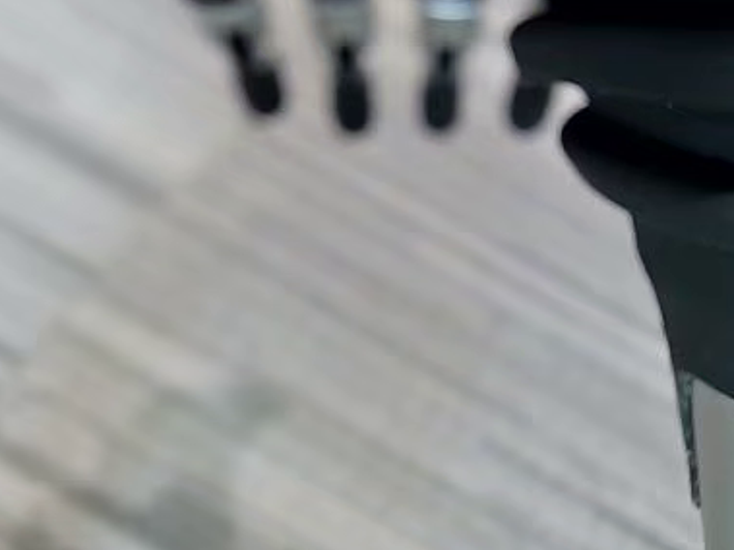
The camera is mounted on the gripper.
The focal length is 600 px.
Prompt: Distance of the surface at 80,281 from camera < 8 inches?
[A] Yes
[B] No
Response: B

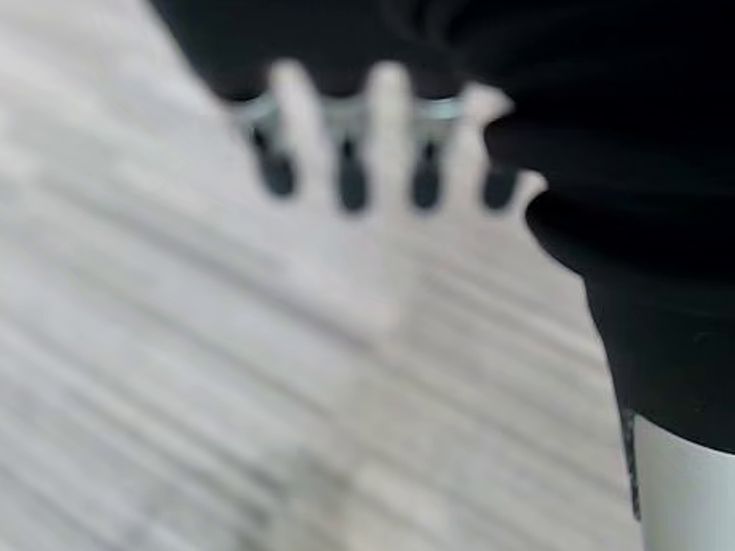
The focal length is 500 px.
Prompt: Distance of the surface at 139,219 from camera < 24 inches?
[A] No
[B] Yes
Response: B

